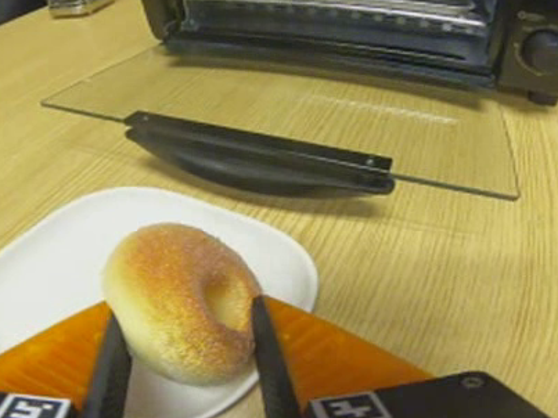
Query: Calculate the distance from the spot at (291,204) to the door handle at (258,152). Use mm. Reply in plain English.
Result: About 45 millimetres, straight-line.
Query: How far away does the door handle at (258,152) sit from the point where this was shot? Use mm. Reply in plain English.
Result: Estimated at 230 millimetres.
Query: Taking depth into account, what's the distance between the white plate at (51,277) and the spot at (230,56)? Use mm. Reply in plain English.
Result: ~311 millimetres
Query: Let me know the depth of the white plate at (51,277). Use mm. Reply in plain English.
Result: Approximately 199 millimetres.
